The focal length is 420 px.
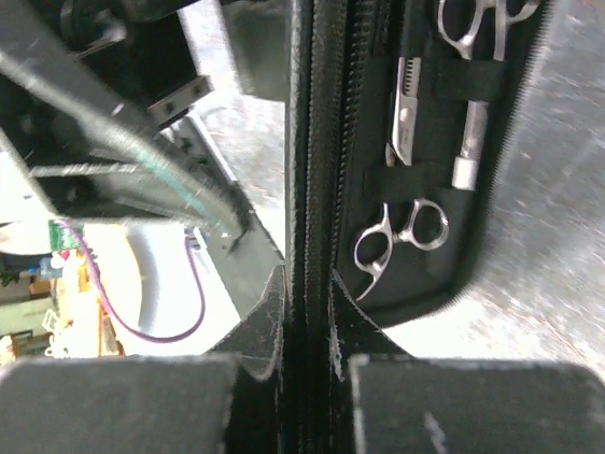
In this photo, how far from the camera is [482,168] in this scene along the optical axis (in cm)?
22.5

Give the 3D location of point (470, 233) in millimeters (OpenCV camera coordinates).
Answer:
(98, 4, 242)

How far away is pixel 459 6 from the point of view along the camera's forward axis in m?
0.176

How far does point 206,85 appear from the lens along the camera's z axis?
8.79 inches

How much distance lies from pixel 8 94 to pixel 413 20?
0.151m

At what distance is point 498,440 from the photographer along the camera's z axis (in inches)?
1.19

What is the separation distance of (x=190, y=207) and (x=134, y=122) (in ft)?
0.104

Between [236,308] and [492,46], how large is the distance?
38.7 centimetres

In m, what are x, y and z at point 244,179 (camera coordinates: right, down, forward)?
(-0.063, -0.053, 0.464)

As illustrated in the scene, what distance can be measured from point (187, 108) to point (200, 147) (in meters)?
0.314

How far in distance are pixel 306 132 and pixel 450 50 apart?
5.23 inches

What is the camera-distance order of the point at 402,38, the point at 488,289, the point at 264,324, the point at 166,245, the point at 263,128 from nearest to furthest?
1. the point at 264,324
2. the point at 402,38
3. the point at 488,289
4. the point at 263,128
5. the point at 166,245

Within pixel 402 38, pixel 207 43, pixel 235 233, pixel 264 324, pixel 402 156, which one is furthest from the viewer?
pixel 207 43

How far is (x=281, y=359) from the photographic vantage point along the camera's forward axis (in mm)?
74

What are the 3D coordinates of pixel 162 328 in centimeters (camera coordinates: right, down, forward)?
(-23.6, 17.1, 71.6)

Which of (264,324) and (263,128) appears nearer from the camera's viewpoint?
(264,324)

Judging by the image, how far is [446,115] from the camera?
20.0cm

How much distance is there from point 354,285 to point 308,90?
14.0 centimetres

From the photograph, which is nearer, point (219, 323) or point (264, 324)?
point (264, 324)

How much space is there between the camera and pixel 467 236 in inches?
9.47

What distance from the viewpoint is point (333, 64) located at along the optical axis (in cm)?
8.2

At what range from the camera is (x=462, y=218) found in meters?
0.229

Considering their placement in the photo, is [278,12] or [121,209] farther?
[278,12]
